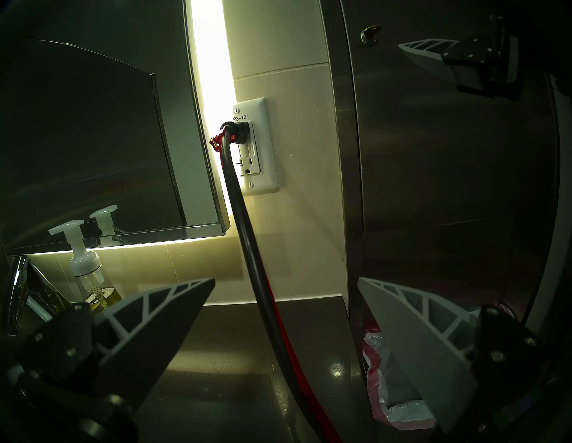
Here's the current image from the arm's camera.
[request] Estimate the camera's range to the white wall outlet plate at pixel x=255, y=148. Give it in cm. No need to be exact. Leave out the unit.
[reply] 28
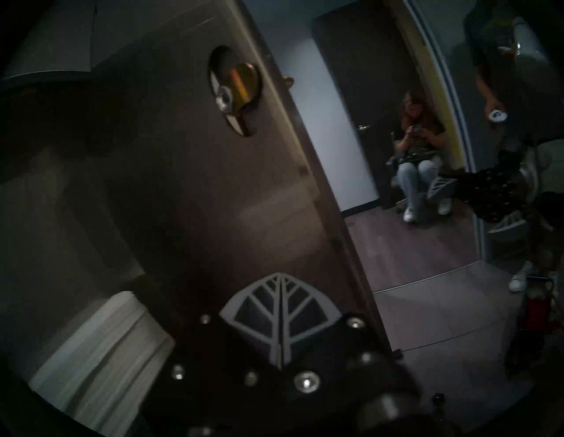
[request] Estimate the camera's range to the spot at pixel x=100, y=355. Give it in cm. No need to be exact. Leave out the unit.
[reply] 23
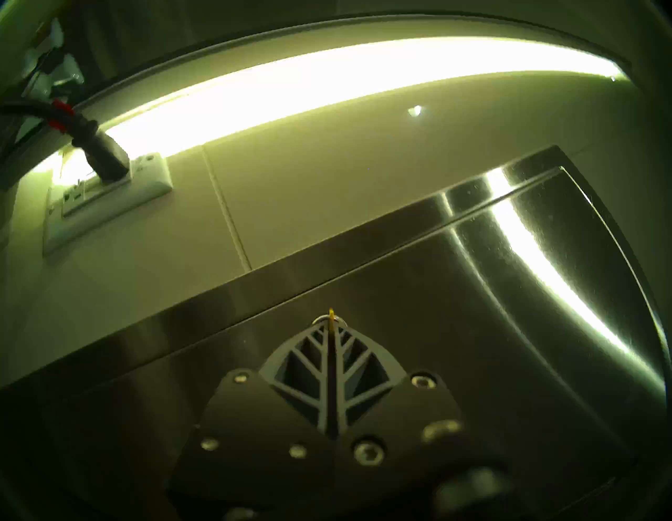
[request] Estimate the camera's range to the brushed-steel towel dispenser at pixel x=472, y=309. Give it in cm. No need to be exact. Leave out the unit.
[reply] 15
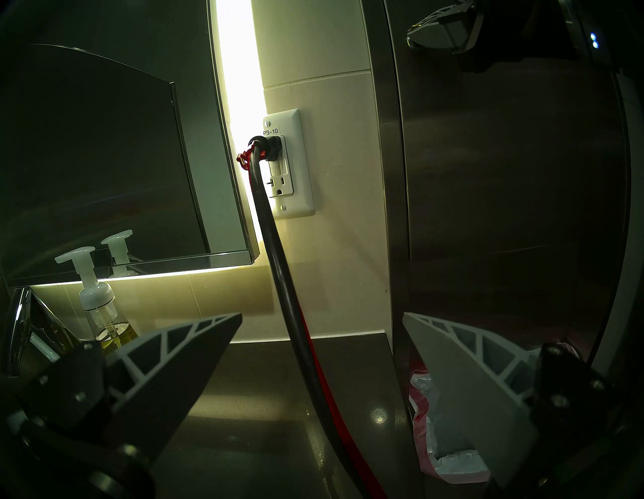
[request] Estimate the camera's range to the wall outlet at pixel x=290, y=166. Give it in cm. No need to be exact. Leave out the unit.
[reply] 28
